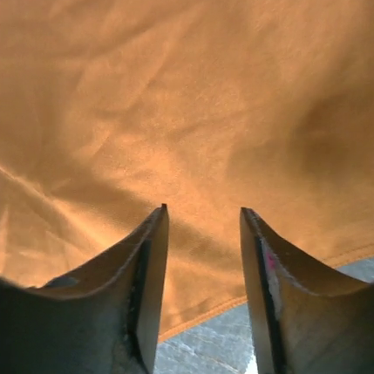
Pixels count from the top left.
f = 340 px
**How far should the end effector advance along its axis to be level with the napkin @ column 193, row 90? (in meters) Round it.**
0.07 m

